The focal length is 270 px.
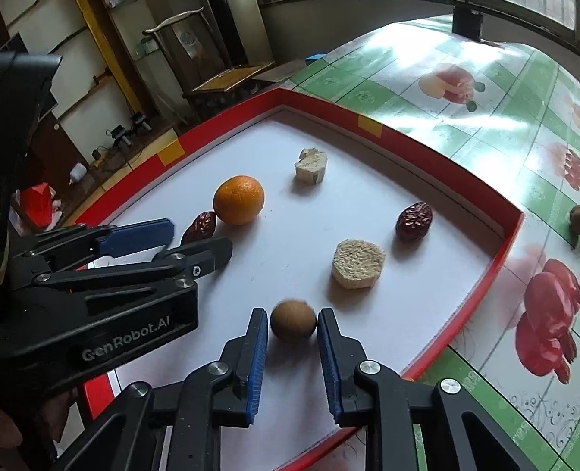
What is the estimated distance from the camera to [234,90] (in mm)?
1219

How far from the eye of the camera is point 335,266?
13.4cm

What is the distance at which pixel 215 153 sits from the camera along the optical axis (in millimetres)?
252

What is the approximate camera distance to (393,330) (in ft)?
0.400

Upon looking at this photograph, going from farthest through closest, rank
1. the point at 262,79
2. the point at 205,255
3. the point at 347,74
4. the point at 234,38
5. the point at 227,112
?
the point at 234,38 > the point at 262,79 > the point at 347,74 > the point at 227,112 > the point at 205,255

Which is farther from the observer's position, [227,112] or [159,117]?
[159,117]

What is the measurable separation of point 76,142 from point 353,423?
211.7cm

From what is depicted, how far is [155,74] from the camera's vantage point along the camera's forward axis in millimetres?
1416

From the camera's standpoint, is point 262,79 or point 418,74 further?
point 262,79

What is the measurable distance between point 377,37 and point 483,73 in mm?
165

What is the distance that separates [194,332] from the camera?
14.0 centimetres

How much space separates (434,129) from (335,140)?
0.107 m

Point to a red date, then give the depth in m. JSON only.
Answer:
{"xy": [199, 226], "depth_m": 0.161}

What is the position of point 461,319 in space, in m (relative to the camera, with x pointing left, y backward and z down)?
(-0.078, -0.098, 0.037)

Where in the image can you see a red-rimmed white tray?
(496, 254)

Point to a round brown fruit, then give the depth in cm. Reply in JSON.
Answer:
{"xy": [293, 319], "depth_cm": 11.4}

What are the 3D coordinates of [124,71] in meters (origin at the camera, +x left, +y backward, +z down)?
(1.106, -1.283, -1.130)

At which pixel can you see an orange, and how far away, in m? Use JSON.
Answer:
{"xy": [239, 199], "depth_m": 0.159}

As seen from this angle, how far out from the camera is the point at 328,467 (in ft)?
0.296

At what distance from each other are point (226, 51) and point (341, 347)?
6.326 feet

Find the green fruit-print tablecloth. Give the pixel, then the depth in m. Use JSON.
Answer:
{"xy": [501, 126], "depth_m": 0.211}

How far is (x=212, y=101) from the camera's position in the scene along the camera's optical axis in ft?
4.384
